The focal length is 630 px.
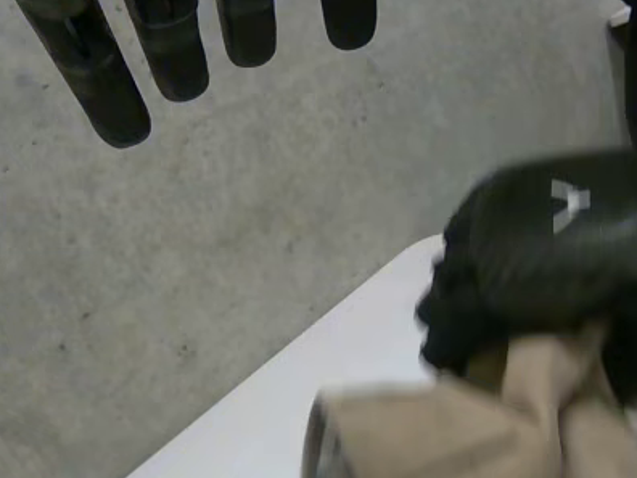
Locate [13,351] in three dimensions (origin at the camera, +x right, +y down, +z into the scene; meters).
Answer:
(-0.292, 0.109, 0.622)

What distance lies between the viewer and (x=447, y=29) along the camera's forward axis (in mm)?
1143

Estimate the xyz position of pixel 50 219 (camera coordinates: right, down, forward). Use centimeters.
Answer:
(-27.0, -1.9, 66.3)

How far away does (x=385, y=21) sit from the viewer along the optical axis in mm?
1036

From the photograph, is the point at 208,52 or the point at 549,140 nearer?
the point at 208,52

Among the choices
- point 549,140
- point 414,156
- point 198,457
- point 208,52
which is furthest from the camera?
point 549,140

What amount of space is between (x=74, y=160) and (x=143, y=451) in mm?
319

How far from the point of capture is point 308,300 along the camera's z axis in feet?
2.829

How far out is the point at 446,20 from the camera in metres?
1.146

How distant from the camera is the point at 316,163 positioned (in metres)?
0.902

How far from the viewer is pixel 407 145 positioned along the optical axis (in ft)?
3.402

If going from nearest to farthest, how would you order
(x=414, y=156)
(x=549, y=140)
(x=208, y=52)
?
(x=208, y=52), (x=414, y=156), (x=549, y=140)

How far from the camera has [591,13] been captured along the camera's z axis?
1.547 meters

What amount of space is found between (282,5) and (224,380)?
0.515 m

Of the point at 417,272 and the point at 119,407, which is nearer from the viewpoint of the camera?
the point at 119,407

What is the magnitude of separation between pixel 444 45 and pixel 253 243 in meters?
0.564

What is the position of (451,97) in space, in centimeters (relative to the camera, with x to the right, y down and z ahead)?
(23.7, -25.2, 112.7)

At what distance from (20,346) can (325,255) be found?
40.9cm

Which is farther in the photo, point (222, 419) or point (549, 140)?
point (549, 140)

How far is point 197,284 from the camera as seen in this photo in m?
0.757

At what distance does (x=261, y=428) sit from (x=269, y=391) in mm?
85

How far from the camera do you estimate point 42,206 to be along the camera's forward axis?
659 millimetres

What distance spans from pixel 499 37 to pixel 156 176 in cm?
81.4
